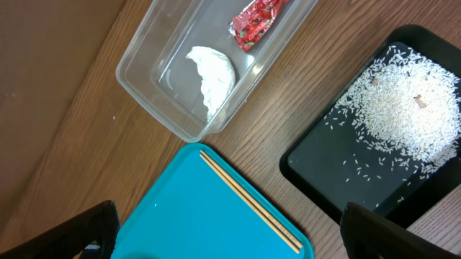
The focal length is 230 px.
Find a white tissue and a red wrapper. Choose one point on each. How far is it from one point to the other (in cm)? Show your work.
White tissue: pixel (215, 68), depth ≈ 39.0 cm
Red wrapper: pixel (252, 22), depth ≈ 37.8 cm
Offset across the image ≈ 9.5 cm
Depth offset = 39.0 − 37.8 = 1.2 cm
Distance = √(offset across the image² + depth offset²) = √(9.5² + 1.2²) = 9.6 cm
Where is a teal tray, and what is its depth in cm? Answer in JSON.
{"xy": [191, 221], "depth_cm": 45.7}
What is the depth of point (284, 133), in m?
0.397
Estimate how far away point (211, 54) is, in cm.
39.1
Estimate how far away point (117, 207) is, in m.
0.517
